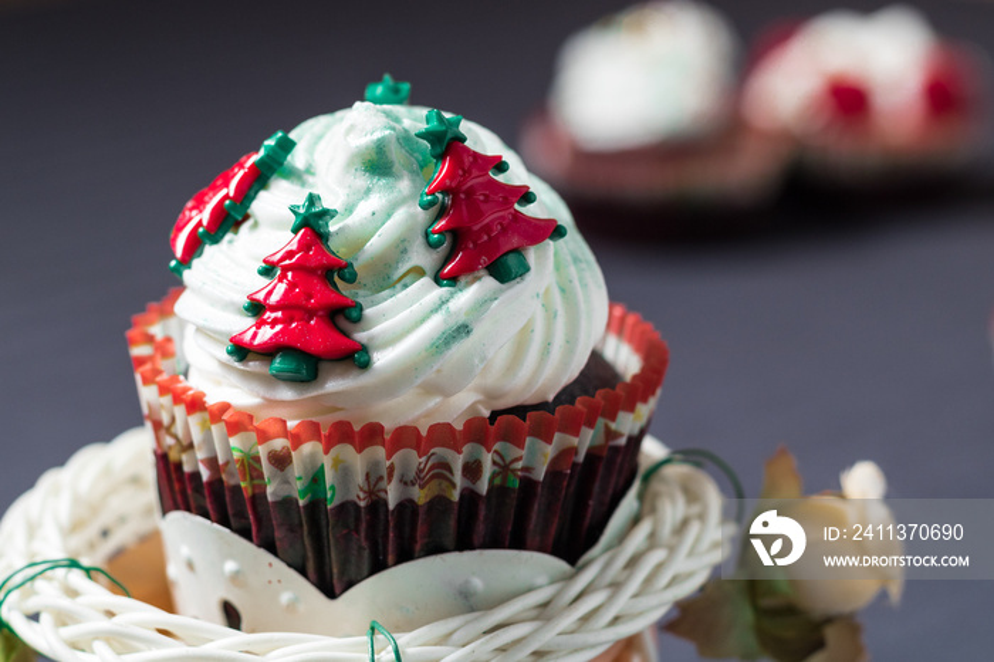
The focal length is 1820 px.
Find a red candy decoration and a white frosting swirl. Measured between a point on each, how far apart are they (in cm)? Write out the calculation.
Red candy decoration: at (226, 201), depth: about 24.2 cm
White frosting swirl: at (398, 290), depth: about 23.2 cm
Difference across the image: about 2.6 cm
Depth difference = 24.2 - 23.2 = 1.0 cm
Straight-line distance = sqrt(difference across the image^2 + depth difference^2) = sqrt(2.6^2 + 1.0^2) = 2.8 cm
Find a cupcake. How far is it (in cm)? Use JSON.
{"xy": [392, 351], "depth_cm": 22.7}
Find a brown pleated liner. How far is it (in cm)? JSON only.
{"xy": [396, 470], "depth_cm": 22.9}
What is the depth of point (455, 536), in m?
0.237
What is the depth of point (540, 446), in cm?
23.3
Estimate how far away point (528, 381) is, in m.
0.236
